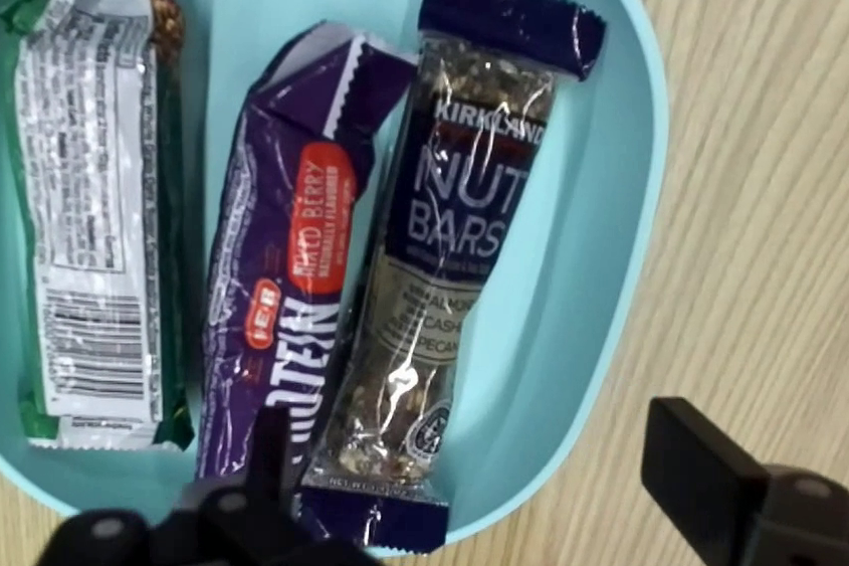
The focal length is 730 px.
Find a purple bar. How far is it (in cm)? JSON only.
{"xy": [276, 262], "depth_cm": 17.5}
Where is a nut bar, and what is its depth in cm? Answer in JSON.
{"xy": [437, 252], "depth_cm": 18.8}
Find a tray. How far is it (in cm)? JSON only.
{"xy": [578, 312], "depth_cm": 21.0}
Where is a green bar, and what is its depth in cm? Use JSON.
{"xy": [95, 221], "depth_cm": 18.0}
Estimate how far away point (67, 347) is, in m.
0.196
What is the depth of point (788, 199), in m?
0.218
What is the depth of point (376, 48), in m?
0.172
